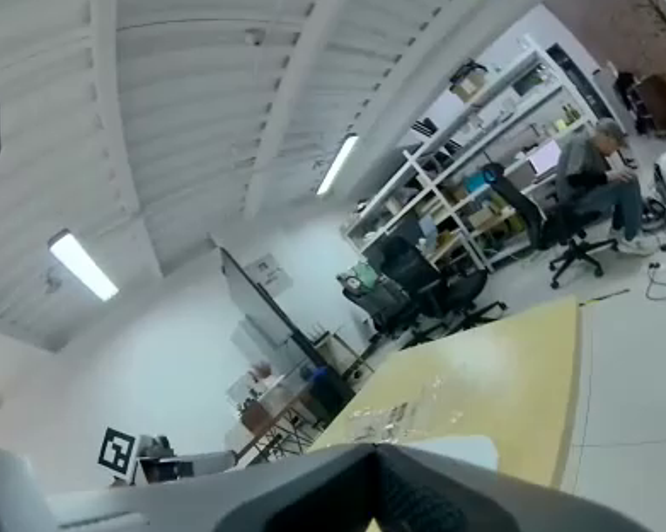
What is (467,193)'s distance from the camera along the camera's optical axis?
3.059m

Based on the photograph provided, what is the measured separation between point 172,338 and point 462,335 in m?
3.421

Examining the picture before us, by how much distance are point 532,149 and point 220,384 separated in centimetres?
453.4

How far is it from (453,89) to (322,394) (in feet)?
12.044

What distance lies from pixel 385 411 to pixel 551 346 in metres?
0.379

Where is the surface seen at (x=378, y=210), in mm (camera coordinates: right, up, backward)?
(793, 996, -4550)

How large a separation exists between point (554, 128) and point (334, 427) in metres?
3.314

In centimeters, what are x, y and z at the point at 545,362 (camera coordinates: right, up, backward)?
(32.0, -13.6, -28.8)

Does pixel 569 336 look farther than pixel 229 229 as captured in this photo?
No

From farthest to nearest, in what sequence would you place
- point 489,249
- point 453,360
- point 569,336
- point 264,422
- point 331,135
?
point 331,135 > point 489,249 > point 264,422 > point 453,360 > point 569,336

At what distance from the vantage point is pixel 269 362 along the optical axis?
2601 millimetres

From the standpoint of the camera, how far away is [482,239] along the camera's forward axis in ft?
10.711

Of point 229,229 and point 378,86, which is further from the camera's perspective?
point 229,229

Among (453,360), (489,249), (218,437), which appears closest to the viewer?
(453,360)

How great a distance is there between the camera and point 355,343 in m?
3.759

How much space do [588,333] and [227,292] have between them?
3.850 m

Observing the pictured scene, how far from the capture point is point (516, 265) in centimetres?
264.6

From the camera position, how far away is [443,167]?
3.421 m

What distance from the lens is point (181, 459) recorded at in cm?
26.9

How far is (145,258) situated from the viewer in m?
3.039

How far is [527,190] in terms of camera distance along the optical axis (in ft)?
7.098

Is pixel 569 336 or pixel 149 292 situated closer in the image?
pixel 569 336

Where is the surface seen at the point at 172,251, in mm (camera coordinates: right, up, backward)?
(-2208, 256, -3414)
